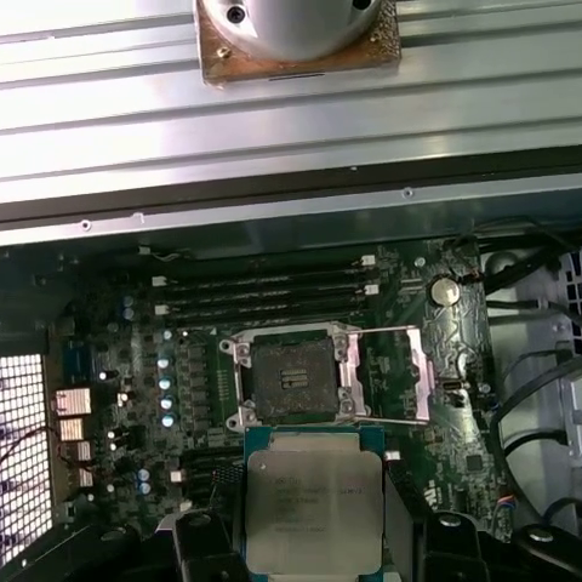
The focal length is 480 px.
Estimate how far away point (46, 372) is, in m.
0.32
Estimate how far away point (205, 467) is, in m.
0.34
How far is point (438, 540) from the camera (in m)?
0.10
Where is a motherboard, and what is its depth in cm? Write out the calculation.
Pixel: (186, 352)
Endpoints: (56, 393), (492, 382)
Size in pixels = √((492 - 56)² + (393 - 382)²) = 436 px
Physical size ≈ 30.1 cm
Distance = focal length · physical size / size in pixels = 480 · 30.1 / 436 = 33.1 cm
